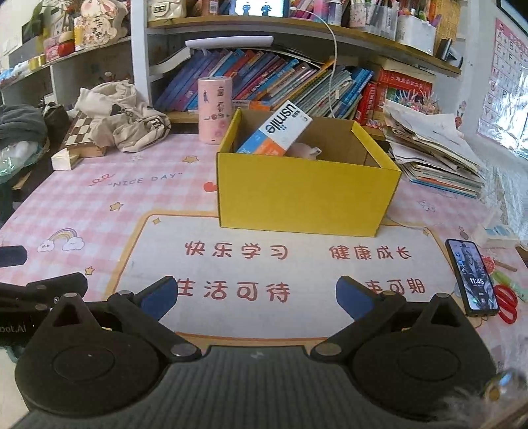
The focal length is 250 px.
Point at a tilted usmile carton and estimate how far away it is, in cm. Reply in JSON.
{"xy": [277, 130], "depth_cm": 35.5}
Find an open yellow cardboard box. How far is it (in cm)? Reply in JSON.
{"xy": [306, 201], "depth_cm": 31.7}
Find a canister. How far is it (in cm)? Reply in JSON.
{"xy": [214, 109], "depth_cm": 52.6}
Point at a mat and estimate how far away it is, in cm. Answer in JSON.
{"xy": [231, 264], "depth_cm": 30.6}
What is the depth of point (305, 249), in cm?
33.2
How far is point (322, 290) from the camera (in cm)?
28.2
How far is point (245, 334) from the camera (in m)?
0.235
